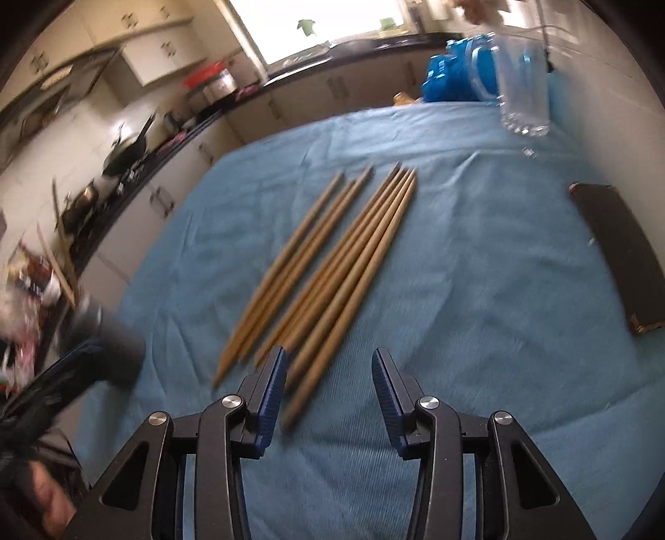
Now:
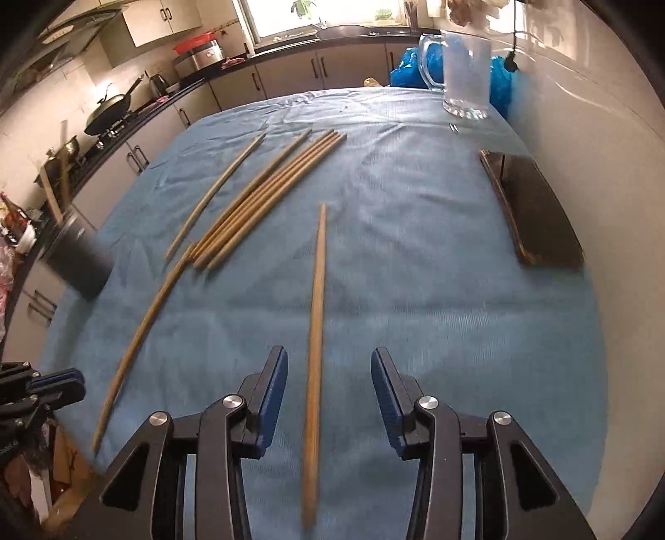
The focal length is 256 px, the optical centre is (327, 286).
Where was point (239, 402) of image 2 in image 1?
on the gripper
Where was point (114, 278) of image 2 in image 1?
[150, 370]
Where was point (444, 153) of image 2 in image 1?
[534, 191]
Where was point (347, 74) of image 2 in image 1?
[368, 92]
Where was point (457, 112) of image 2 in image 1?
[520, 130]
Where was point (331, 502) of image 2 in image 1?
out of view
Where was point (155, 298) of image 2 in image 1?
hidden
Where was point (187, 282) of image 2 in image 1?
hidden
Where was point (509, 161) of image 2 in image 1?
[596, 195]
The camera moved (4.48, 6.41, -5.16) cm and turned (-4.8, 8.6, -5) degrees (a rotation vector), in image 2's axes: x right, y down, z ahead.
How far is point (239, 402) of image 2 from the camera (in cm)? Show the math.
Match in image 1: it moves with the camera, so can't triangulate
Estimated depth ≈ 7.5 cm
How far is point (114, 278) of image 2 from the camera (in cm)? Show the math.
Match in image 1: (150, 370)
Lens distortion: too large to triangulate
Estimated depth ≈ 23.9 cm
